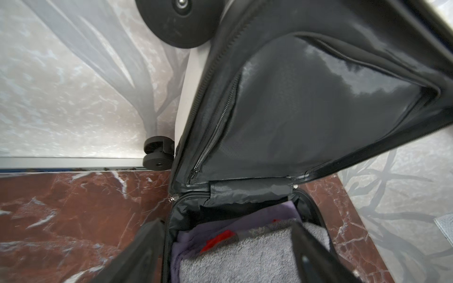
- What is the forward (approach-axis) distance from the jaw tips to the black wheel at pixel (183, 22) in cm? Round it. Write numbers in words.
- seven centimetres
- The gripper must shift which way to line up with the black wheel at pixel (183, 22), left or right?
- left
